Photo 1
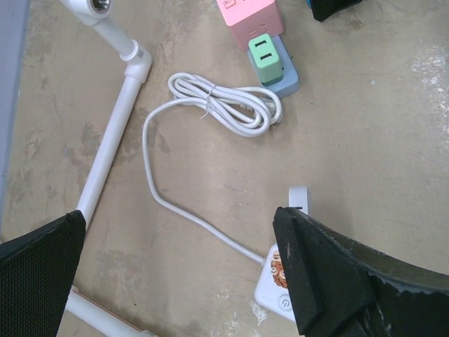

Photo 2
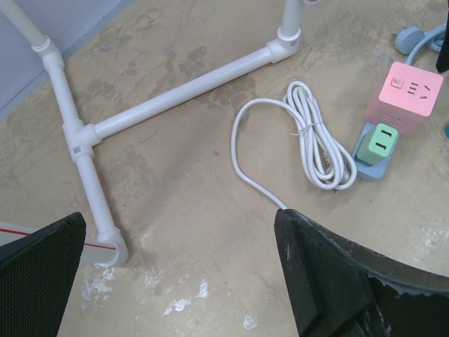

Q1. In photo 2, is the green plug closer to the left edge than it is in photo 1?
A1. no

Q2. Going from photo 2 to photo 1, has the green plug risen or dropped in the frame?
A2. risen

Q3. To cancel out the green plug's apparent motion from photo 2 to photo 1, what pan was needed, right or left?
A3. left

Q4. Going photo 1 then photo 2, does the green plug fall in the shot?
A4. yes

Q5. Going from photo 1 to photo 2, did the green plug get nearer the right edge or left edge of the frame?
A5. right edge

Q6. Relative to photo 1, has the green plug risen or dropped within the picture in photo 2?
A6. dropped

